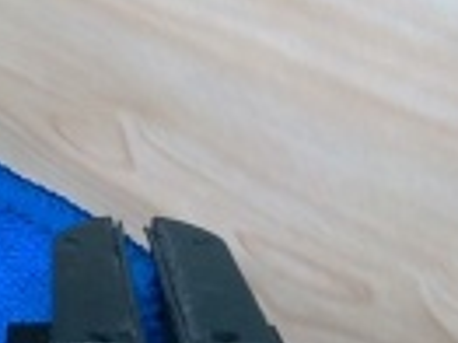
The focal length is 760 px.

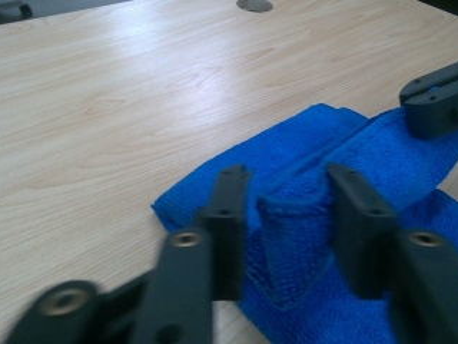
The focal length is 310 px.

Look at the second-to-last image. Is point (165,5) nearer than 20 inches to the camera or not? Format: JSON {"estimate": true}
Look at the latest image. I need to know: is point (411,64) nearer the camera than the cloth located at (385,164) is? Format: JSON {"estimate": false}
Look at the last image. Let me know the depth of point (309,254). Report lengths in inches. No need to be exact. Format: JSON {"estimate_in": 4}
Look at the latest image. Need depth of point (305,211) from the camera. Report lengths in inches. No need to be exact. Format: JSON {"estimate_in": 3}
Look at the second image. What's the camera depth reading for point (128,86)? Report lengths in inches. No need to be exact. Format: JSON {"estimate_in": 11}
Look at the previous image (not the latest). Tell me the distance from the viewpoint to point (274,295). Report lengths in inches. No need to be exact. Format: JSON {"estimate_in": 8}
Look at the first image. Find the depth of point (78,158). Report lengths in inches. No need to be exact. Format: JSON {"estimate_in": 9}
